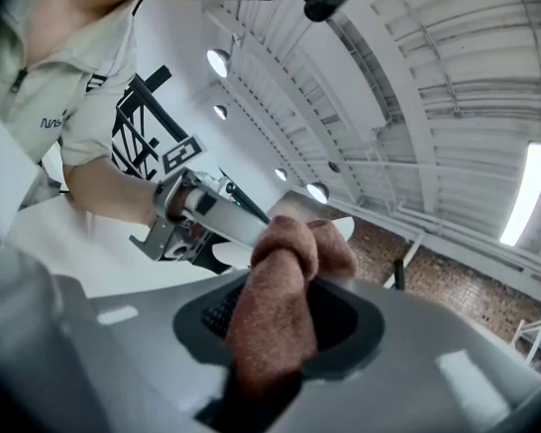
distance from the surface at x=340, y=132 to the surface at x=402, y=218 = 2.1 meters.
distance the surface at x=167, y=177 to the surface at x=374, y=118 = 2.1 meters.
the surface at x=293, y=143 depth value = 4.4 meters.
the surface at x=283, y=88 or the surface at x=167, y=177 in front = The surface at x=167, y=177.
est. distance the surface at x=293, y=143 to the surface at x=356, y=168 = 2.3 meters.
